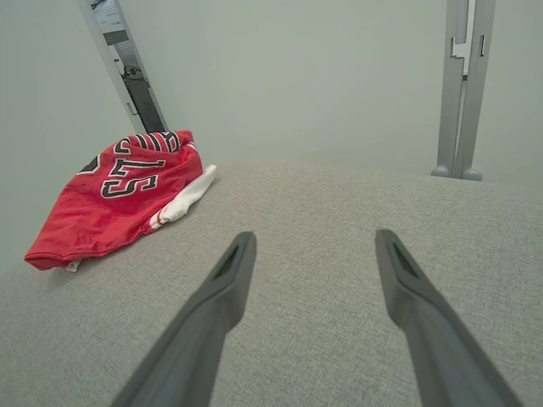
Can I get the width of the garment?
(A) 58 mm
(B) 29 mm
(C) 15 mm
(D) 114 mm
D
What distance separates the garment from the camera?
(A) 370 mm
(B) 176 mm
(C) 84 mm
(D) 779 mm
A
